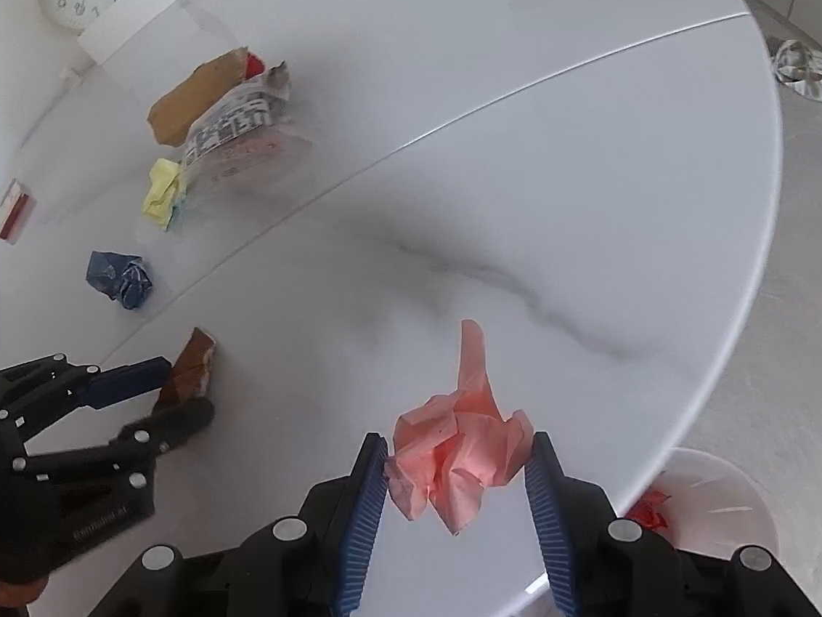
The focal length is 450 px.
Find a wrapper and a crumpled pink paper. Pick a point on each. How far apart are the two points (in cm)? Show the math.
Wrapper: pixel (193, 365), depth ~ 21.0 cm
Crumpled pink paper: pixel (462, 444), depth ~ 10.8 cm
Offset in the image plane ~ 14.1 cm
Depth offset = 21.0 - 10.8 = 10.2 cm
Distance = sqrt(offset in the image plane**2 + depth offset**2) = sqrt(14.1**2 + 10.2**2) = 17.4 cm
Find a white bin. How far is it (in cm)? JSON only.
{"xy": [724, 509], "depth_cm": 38.3}
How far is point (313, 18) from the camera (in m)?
0.315
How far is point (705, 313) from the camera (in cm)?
16.8
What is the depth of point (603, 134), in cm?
20.6
